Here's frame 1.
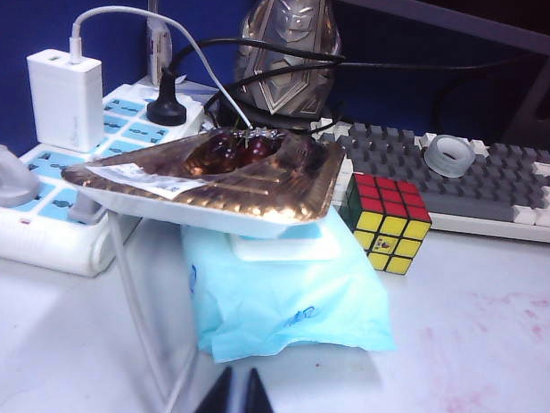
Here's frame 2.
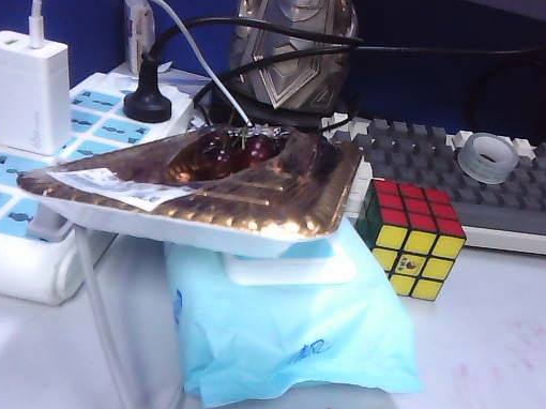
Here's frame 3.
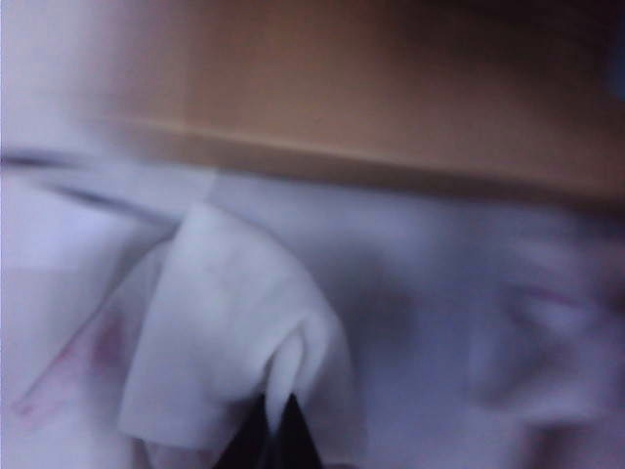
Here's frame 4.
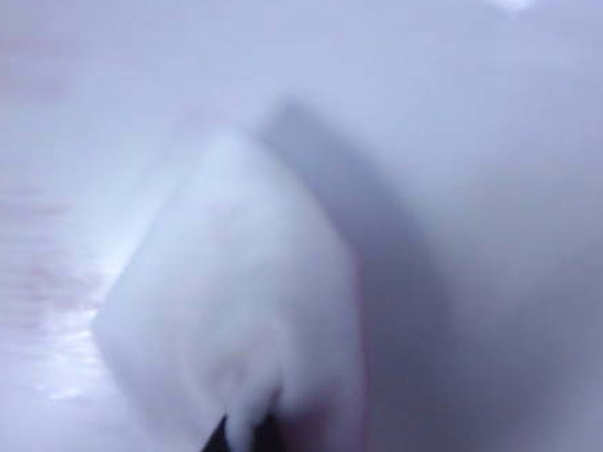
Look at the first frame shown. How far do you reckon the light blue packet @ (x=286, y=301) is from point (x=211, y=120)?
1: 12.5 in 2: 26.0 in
1
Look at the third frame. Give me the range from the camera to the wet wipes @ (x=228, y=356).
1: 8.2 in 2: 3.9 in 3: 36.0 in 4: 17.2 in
2
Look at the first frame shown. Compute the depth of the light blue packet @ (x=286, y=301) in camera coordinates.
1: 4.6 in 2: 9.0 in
2
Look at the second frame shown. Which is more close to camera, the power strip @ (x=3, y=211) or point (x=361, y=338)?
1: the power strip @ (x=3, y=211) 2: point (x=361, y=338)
2
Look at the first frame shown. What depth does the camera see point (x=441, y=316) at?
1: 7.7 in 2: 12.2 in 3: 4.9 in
2
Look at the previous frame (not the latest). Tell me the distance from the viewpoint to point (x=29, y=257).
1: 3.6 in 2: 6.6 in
1
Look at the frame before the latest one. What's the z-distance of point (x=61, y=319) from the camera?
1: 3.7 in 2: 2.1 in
1
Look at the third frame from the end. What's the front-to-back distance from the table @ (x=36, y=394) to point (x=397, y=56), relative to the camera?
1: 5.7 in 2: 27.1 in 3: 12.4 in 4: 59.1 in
3
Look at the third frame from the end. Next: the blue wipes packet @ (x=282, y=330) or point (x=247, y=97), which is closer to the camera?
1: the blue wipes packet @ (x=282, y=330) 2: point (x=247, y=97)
1
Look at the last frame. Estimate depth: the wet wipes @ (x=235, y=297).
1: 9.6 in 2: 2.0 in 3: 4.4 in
3
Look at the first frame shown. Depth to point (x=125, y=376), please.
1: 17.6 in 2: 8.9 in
2
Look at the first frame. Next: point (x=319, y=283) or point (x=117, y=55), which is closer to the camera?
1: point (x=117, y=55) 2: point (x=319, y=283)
2
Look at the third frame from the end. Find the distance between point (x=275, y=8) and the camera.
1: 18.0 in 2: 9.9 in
1
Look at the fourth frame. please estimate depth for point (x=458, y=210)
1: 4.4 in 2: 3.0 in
1
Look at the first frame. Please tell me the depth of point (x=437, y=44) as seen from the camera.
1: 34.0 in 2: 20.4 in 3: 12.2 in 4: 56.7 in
2
